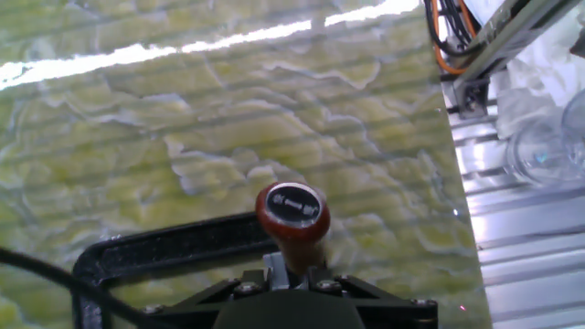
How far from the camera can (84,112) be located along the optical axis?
1.693 ft

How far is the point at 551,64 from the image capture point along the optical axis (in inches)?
17.38

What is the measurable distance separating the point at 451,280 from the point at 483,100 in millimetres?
203

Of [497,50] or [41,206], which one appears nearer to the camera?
[497,50]

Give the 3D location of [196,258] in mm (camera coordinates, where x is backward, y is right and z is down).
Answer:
(-469, -111, 111)

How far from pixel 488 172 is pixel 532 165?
4.4 cm

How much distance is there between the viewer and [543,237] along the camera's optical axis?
1.495 ft

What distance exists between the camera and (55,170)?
51.1 cm

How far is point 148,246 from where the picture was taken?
0.477 metres

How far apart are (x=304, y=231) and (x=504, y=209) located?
29.6 centimetres

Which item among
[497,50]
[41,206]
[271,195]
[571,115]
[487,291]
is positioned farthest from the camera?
[41,206]

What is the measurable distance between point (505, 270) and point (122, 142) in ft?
1.537

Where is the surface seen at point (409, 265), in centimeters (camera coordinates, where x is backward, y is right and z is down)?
(-46.3, 12.8, 11.7)

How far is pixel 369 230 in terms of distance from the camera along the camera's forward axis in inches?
18.54

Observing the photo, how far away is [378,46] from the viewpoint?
1.616 ft

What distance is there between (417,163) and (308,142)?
127mm

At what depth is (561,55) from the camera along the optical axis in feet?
1.444

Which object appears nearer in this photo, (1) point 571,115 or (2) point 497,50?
(2) point 497,50

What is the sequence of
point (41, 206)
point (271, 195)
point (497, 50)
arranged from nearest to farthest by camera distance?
point (271, 195)
point (497, 50)
point (41, 206)

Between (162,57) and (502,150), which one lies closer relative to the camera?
(502,150)

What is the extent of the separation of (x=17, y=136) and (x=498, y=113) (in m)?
0.579

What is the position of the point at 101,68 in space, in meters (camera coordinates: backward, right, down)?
(-0.521, -0.244, -0.116)

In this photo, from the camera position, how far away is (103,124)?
512 mm
